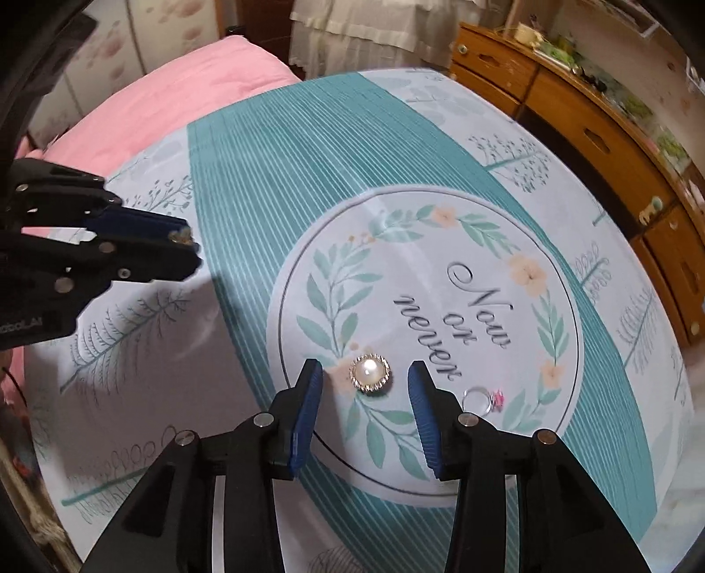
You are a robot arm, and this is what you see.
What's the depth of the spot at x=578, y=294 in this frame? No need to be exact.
Roughly 16 centimetres from the viewpoint.
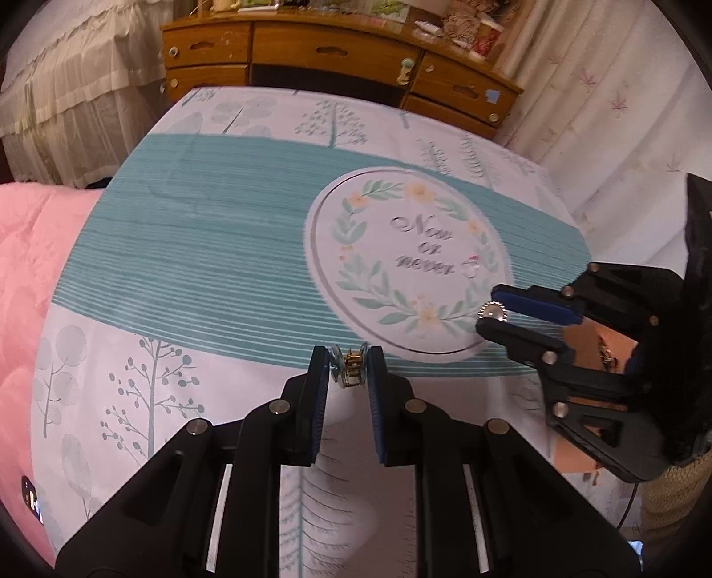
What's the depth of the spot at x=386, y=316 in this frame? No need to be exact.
Roughly 19 centimetres from the viewpoint.
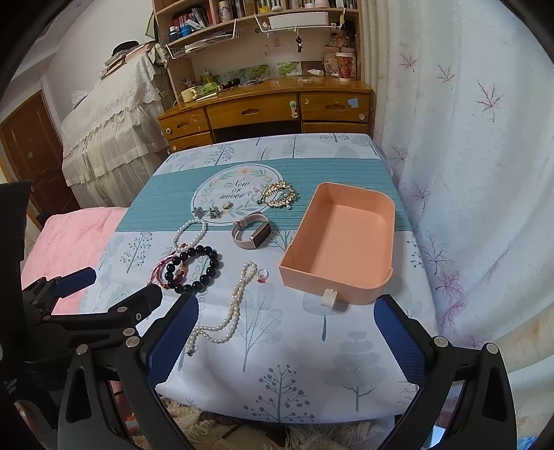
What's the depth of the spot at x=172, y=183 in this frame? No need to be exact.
Roughly 51 centimetres from the viewpoint.
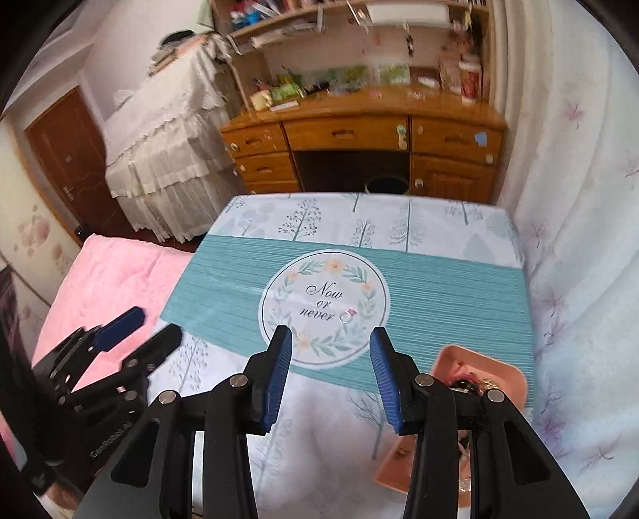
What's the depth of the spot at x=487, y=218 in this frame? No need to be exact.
Roughly 41 centimetres from the viewpoint.
